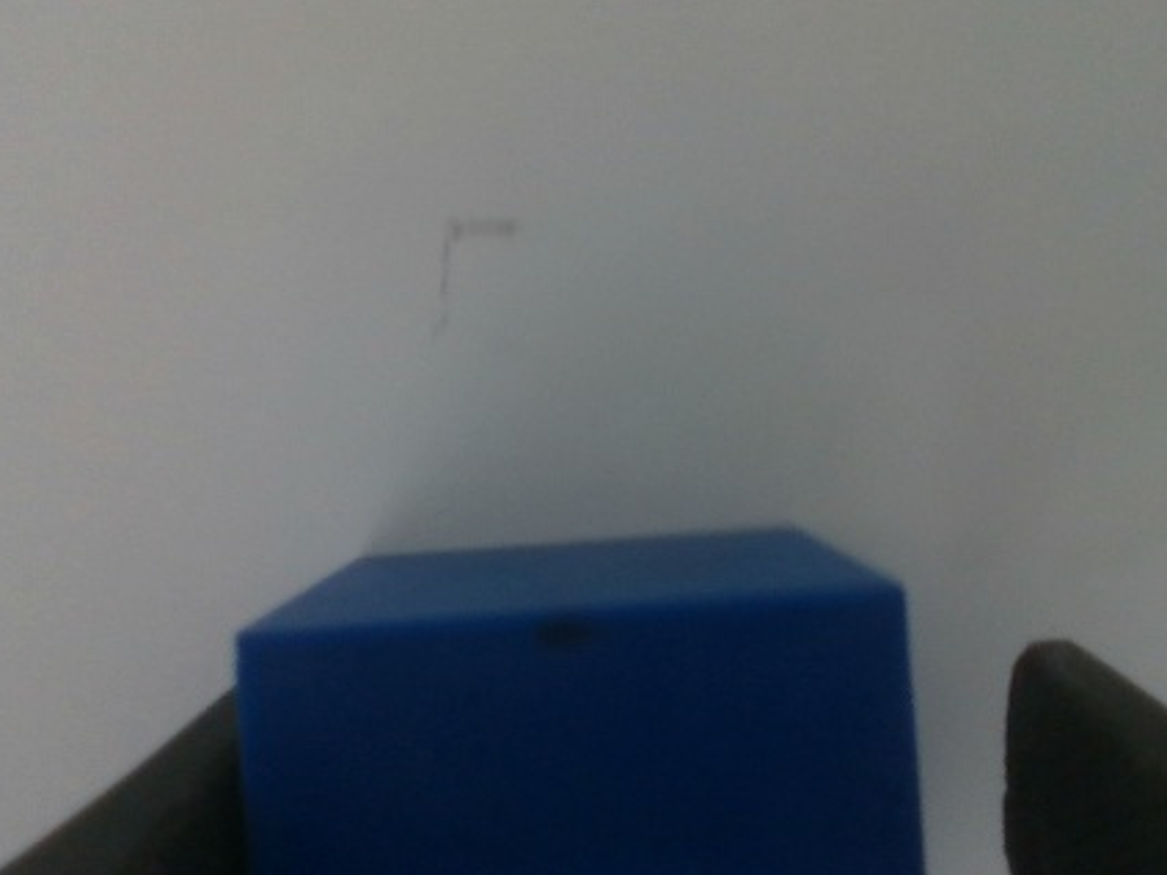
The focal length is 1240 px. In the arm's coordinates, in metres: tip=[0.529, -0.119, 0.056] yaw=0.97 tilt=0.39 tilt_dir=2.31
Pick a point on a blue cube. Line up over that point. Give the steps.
Blue cube: pixel (584, 741)
Spot straight below the gripper: (676, 760)
Offset right in the picture ≈ -0.009 m
Offset up in the picture ≈ 0.008 m
Picture right, in the arm's axes = (cos(yaw), sin(yaw)) = (cos(0.97), sin(0.97)) = (0.565, 0.825)
Picture up, in the arm's axes = (-sin(yaw), cos(yaw)) = (-0.825, 0.565)
Move = offset right × picture right + offset up × picture up = -0.009 × (0.565, 0.825) + 0.008 × (-0.825, 0.565) = (-0.012, -0.003) m
New position = tip + move = (0.529, -0.119) + (-0.012, -0.003) = (0.517, -0.122) m
Length of the move = √((-0.012)² + (-0.003)²) = 0.012 m
Lined up before the move (within 0.02 m)? 0.012 < 0.02, so yes
